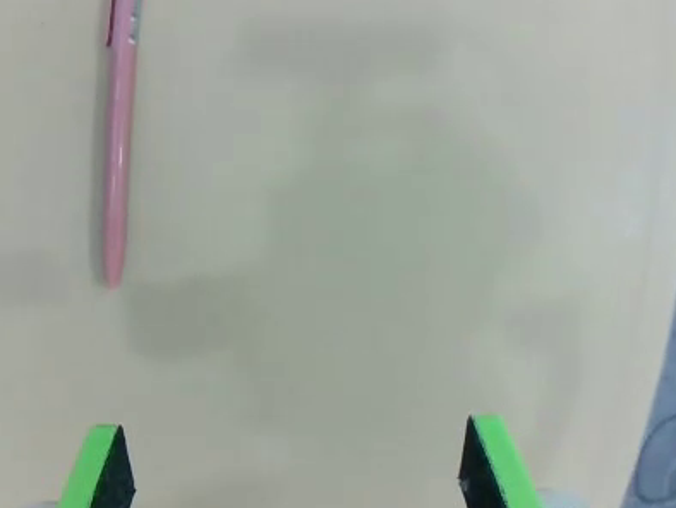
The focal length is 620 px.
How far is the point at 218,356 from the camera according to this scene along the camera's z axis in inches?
10.38

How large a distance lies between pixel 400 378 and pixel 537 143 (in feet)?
0.419

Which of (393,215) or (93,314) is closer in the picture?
(93,314)

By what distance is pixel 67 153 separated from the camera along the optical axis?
231mm

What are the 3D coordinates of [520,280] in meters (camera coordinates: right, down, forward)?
(0.088, 0.013, 0.293)

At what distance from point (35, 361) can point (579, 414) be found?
278mm

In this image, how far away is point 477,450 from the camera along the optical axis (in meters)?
0.127

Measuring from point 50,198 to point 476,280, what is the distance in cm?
19.1

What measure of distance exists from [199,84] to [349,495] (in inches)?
8.07

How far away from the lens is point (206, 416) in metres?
0.268

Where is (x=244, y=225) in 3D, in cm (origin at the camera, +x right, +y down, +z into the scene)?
(-3.8, -1.2, 25.5)

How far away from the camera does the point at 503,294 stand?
0.292 metres

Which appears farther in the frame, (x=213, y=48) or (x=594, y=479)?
(x=594, y=479)

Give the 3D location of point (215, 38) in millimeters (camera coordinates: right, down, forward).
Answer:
(-48, -87, 237)

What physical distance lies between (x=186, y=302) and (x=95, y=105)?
90mm

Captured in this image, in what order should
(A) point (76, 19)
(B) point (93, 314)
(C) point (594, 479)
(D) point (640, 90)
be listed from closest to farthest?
(A) point (76, 19) → (B) point (93, 314) → (D) point (640, 90) → (C) point (594, 479)

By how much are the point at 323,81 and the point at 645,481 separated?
183.8 centimetres

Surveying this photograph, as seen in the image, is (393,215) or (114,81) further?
(393,215)

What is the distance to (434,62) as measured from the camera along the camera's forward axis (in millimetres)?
261

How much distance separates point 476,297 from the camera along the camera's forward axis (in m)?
0.288

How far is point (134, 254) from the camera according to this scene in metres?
0.246

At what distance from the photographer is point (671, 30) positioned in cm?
28.8

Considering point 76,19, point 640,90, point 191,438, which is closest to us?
point 76,19
